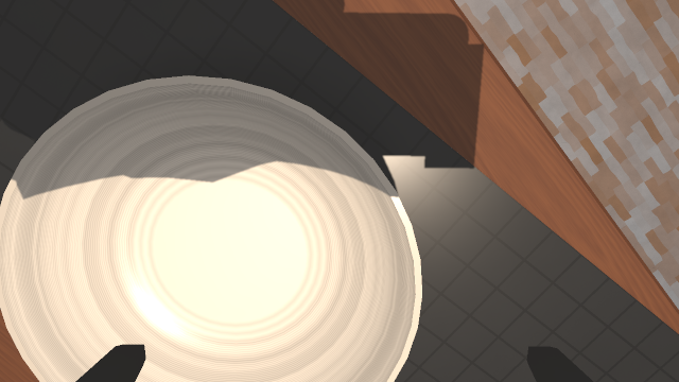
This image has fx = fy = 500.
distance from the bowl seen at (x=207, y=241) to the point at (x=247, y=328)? 0.054 m
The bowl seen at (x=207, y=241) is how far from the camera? 0.265 m
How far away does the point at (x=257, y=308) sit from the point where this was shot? 0.276 m
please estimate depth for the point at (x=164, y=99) 0.212 m
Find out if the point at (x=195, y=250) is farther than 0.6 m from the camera No
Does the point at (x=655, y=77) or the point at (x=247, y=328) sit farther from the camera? The point at (x=655, y=77)
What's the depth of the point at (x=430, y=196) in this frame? 0.261 m
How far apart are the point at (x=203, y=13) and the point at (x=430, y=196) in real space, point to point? 0.143 m
